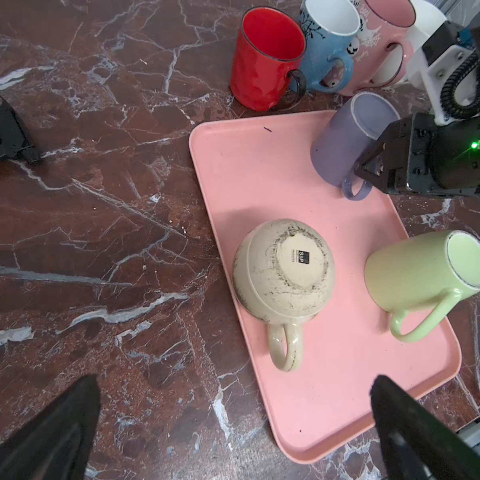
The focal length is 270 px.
From the camera's view, does the purple mug at [358, 124] sit to the right or to the left of the pink tray at [262, 182]?
Answer:
Right.
Answer left or right: which side of the hand is the green mug at [430, 271] on in the photo?
Answer:
Right.
To reach the green mug at [430, 271], which vertical direction in the picture must the pink tray at [262, 182] travel?
Answer:
Down.
Would the fingertips undershoot the purple mug at [358, 124] if the gripper advanced 60 centimetres? Return a boolean.
Answer:
False
With respect to the picture, does the green mug at [430, 271] head down or up to reach the purple mug at [358, 124]?
Answer:
Up.
